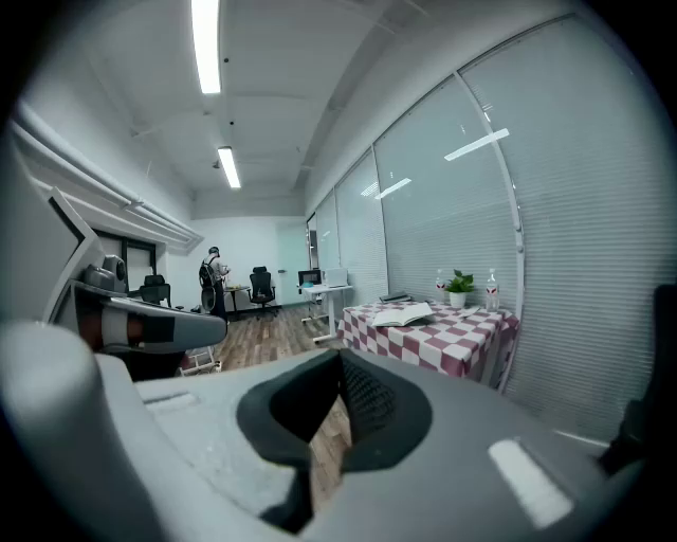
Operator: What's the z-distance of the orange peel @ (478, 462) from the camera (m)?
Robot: not in view
Operator: Can you see the tabletop?
Robot: yes
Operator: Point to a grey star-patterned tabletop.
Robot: not in frame
